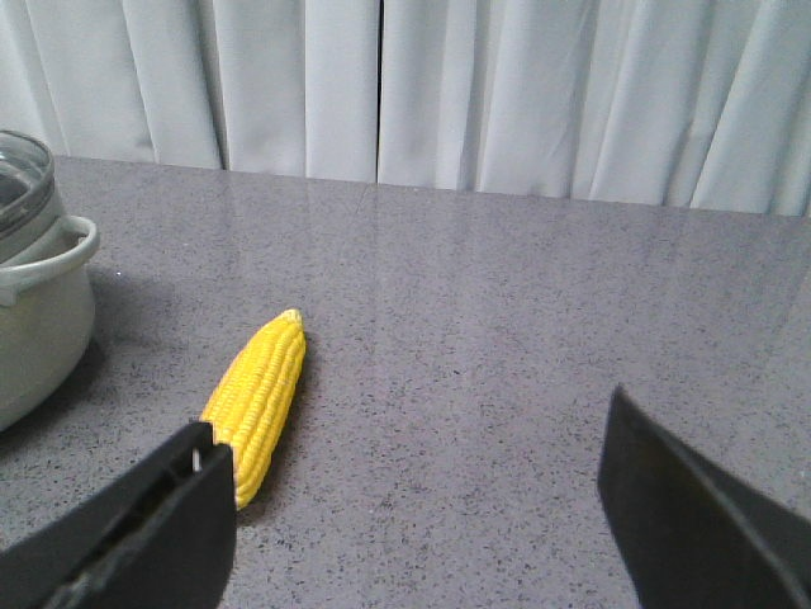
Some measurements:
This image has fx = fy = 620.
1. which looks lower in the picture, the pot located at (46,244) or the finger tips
The finger tips
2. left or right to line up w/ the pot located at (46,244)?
Left
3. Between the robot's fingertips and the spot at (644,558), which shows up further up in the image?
The robot's fingertips
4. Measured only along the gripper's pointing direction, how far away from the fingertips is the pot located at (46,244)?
Roughly 0.264 m
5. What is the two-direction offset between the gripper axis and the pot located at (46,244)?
0.219 m to the left / 0.036 m down
